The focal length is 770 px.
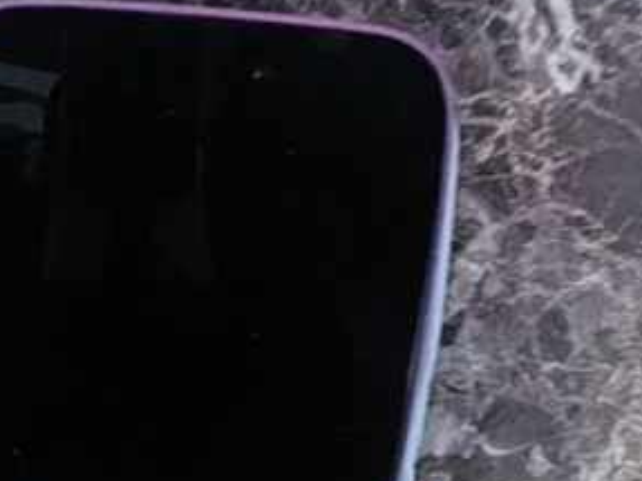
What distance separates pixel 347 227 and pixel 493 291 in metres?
0.03

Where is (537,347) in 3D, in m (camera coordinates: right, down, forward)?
(0.040, 0.019, 0.137)

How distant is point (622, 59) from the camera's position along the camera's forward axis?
13.4 cm

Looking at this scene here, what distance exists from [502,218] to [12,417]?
0.09 m

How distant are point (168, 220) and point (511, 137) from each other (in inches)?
2.38

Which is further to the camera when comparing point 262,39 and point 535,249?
point 535,249

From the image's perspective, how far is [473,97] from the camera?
128mm

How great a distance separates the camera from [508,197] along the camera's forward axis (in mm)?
132

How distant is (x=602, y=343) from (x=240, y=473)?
72 mm

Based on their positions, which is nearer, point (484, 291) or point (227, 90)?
point (227, 90)

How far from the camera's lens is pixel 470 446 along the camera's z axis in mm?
136

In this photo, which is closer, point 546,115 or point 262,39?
point 262,39

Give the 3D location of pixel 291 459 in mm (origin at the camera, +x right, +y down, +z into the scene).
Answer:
(-4, 36, 122)

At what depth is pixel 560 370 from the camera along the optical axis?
0.14 m

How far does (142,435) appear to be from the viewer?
0.12 meters

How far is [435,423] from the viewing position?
13.4 cm

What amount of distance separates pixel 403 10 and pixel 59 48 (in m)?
0.06

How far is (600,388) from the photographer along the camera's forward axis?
142mm

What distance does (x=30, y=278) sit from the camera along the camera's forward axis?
0.11m

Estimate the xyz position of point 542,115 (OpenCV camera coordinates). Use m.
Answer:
(0.039, -0.022, 0.131)

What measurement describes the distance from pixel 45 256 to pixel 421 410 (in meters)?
0.07
